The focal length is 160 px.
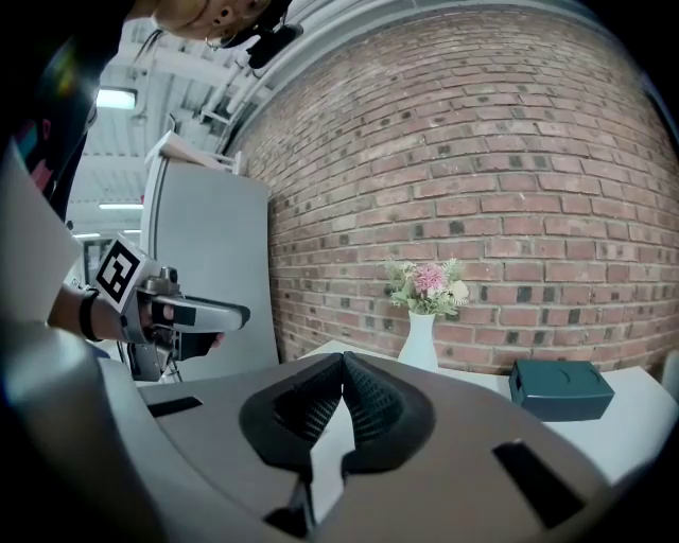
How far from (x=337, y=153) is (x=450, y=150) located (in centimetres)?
43.5

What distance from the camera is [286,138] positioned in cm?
78.8

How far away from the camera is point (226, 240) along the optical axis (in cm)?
63.0

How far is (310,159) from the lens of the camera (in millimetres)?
678

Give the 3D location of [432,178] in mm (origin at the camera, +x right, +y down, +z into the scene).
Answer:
(265, -277, 400)

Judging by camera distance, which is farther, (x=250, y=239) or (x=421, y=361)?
(x=250, y=239)

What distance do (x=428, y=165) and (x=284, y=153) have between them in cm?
82.2

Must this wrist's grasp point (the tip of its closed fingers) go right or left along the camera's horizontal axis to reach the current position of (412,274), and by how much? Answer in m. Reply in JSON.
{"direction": "right", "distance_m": 0.161}

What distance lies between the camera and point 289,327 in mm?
856

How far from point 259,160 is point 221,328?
4.418 ft

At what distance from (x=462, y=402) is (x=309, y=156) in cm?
91.6

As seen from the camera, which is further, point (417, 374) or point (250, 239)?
point (250, 239)

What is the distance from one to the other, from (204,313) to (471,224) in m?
0.564

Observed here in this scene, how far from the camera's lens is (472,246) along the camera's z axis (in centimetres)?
35.9

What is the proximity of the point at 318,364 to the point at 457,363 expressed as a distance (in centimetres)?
51.5

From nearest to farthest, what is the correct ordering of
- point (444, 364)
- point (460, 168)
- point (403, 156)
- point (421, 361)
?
point (421, 361)
point (460, 168)
point (444, 364)
point (403, 156)

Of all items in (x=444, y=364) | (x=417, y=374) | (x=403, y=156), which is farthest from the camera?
(x=403, y=156)

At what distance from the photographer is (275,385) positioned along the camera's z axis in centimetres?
6.1

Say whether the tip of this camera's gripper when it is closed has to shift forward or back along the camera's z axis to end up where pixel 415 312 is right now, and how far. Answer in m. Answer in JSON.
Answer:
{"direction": "forward", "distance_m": 0.231}

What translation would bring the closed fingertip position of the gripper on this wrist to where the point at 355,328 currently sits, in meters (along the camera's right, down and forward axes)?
(0.056, 0.164, 0.485)

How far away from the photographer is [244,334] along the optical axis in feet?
2.284

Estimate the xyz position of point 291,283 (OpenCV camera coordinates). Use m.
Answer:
(-0.270, 0.062, 0.807)

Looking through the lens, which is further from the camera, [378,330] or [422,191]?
[378,330]

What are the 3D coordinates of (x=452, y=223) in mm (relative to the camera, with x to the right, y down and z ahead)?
(303, -135, 384)

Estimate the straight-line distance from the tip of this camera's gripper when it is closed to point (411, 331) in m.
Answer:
0.310

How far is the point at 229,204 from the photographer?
625 millimetres

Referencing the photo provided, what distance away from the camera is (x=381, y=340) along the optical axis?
1.746 feet
